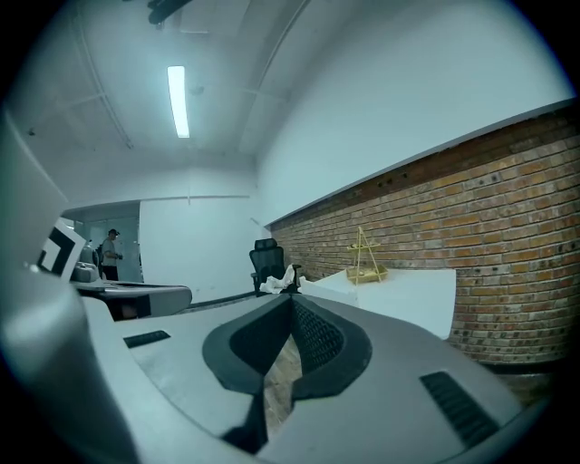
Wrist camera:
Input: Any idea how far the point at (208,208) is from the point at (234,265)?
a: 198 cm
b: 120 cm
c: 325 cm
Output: b
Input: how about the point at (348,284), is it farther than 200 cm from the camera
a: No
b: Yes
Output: a
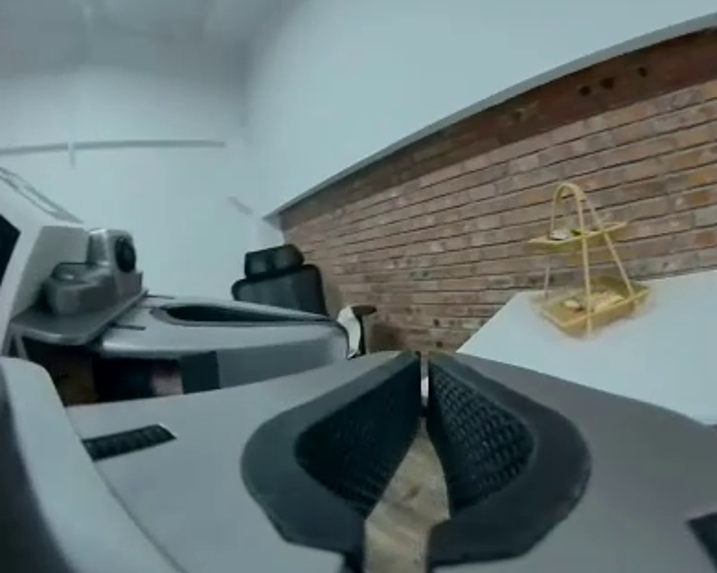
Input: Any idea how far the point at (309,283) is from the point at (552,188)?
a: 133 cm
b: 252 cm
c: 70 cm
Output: a
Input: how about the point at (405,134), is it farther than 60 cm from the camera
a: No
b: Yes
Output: b
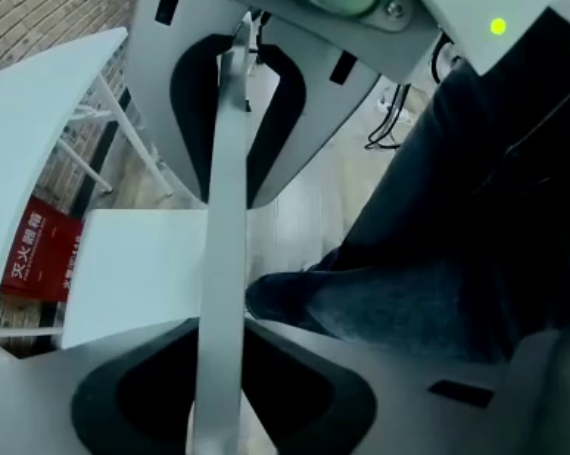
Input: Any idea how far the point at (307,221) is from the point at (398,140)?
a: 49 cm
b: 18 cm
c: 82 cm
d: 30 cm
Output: c
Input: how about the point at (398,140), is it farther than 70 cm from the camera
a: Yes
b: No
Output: a
